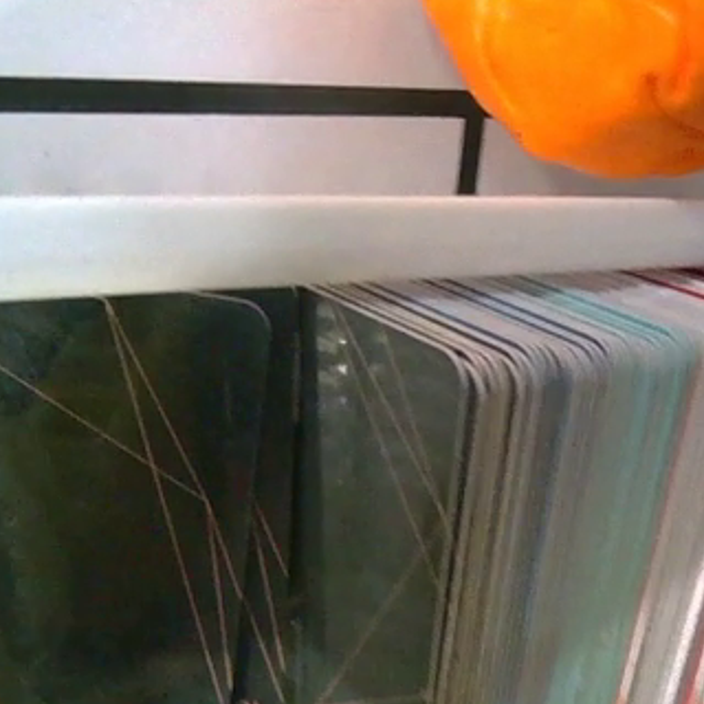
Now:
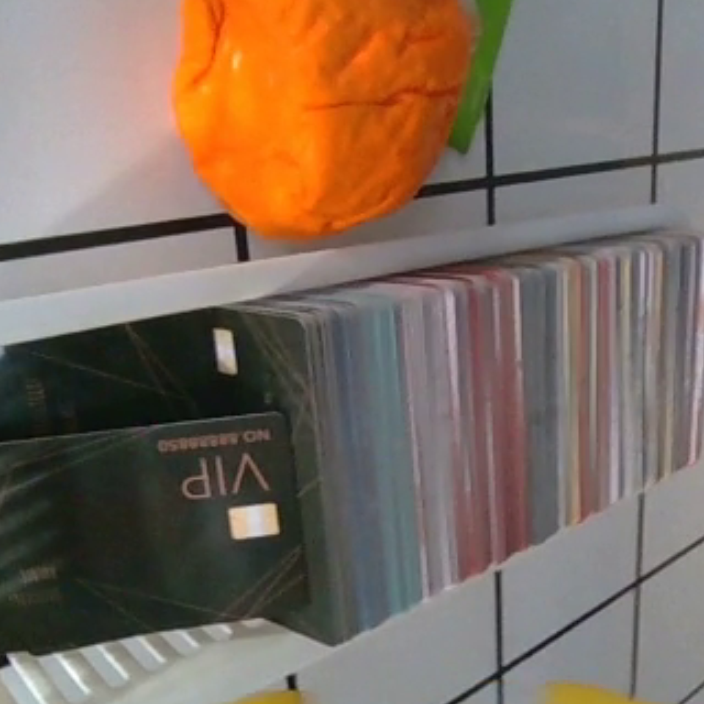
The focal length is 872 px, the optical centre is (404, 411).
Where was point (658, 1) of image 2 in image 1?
out of view
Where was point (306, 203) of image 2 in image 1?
[674, 95]
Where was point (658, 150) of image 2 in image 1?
out of view
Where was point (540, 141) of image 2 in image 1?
out of view
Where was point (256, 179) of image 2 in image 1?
[563, 28]
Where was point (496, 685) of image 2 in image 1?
out of view
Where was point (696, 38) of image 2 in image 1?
out of view
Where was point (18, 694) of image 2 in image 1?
out of view
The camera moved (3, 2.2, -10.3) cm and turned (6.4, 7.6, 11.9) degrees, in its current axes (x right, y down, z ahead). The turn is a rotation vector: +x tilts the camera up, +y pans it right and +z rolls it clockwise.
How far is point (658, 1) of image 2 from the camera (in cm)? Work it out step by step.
Same point in image 1: out of view, so can't triangulate
Estimated depth ≈ 33.7 cm
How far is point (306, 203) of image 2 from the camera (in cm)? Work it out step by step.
Same point in image 1: (674, 95)
Lens distortion: small
Corrected for the turn = (674, 95) rotated by (-6.4, -7.6, -11.9) degrees = (489, 174)
Parallax in x = 489 − 306 = 183 px
Pixels from centre = 489 − 404 = 85 px
Depth = (focal length × move right − pixels from centre × move ahead) ÷ parallax = (872 × 3 − 85 × (-10.3)) ÷ 183 = (2616 − (-875.5)) ÷ 183 = 3491.5 ÷ 183 = 19.1 cm
